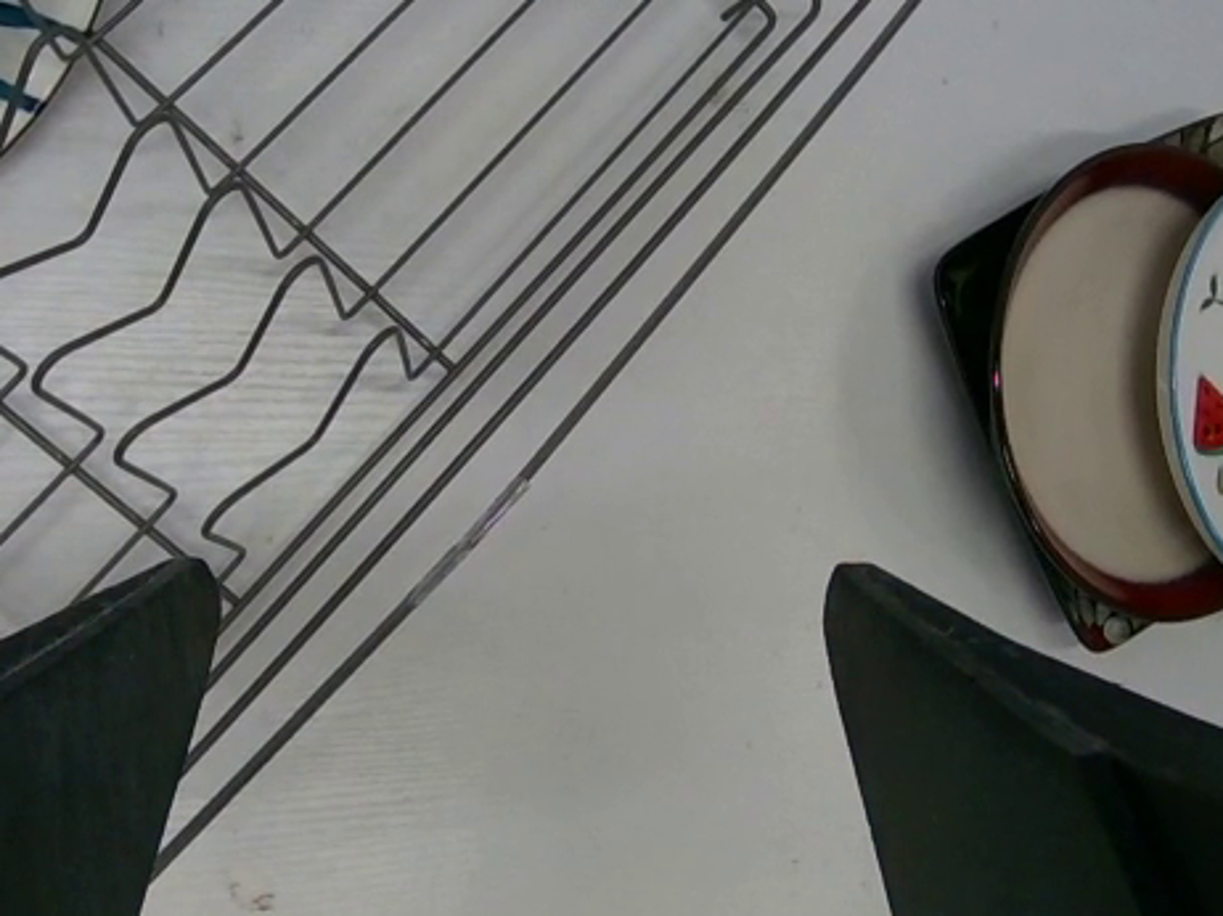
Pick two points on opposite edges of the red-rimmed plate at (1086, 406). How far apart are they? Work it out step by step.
Real size ≈ 18.5 cm
Edges: (1108, 155), (1120, 607)
Size in pixels = sqrt((1120 - 1108)^2 + (607 - 155)^2) = 452 px
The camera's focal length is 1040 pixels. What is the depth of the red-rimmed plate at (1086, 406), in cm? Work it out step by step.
Distance = focal length * real size / size in pixels = 1040 * 18.5 / 452 = 42.6 cm
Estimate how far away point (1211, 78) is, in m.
0.490
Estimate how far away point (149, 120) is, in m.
0.350
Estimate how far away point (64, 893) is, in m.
0.105
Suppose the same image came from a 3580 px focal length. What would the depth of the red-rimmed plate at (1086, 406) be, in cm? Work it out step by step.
Distance = focal length * real size / size in pixels = 3580 * 18.5 / 452 = 146.5 cm
